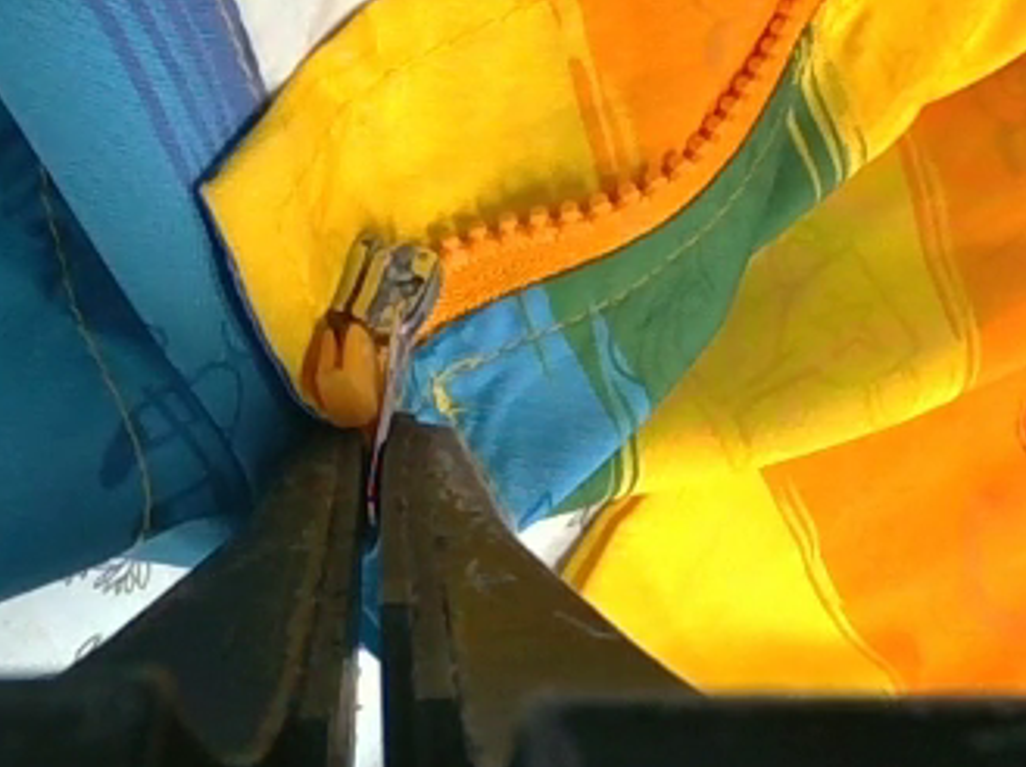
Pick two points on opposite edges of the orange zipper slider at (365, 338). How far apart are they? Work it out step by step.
Real span: about 2.0 cm
Opposite edges: (332, 423), (404, 243)
Apparent span = sqrt((404 - 332)^2 + (423 - 243)^2) = 194 px
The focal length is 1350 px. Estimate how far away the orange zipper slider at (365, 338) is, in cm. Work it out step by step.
Distance from the camera = focal length * real span / apparent span = 1350 * 2.0 / 194 = 13.9 cm
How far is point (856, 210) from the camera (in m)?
0.190
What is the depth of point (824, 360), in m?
0.184
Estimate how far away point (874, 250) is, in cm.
18.9
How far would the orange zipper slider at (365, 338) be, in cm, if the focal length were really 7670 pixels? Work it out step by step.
Distance from the camera = focal length * real span / apparent span = 7670 * 2.0 / 194 = 79.1 cm
